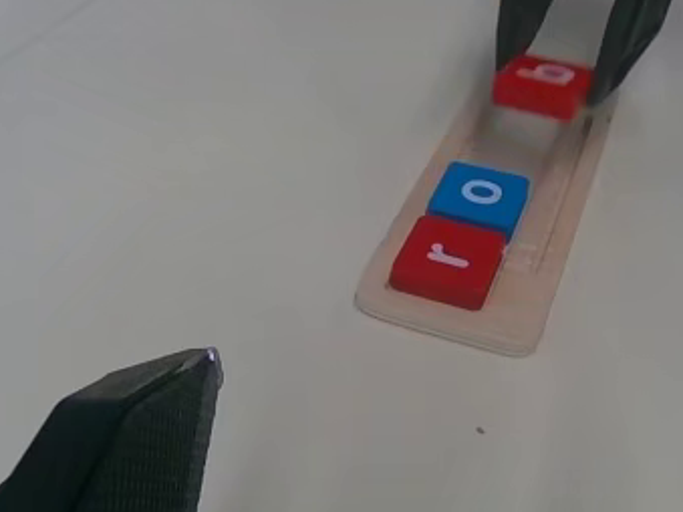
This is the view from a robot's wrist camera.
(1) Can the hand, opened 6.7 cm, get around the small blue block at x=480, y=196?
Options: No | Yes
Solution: Yes
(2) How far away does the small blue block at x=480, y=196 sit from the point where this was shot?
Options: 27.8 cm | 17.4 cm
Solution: 27.8 cm
